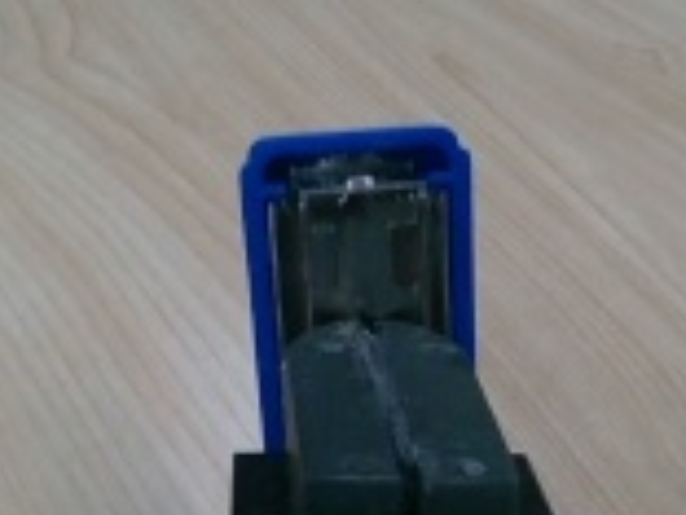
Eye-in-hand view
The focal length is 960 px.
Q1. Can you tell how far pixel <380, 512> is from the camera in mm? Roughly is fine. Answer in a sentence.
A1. The z-distance from the camera to pixel <380, 512> is 77 mm.

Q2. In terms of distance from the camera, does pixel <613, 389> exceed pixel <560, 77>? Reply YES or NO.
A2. NO

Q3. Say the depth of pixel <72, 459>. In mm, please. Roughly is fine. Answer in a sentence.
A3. The estimated depth of pixel <72, 459> from the camera is 215 mm.

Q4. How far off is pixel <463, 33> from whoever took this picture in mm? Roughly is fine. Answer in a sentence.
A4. Pixel <463, 33> lies at roughly 350 mm from the camera.

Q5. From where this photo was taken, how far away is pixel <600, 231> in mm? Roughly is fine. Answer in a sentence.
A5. Measured from the camera, pixel <600, 231> is 274 mm away.

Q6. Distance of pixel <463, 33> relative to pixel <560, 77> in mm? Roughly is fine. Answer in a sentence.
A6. As the crow flies, pixel <560, 77> to pixel <463, 33> is 41 mm.

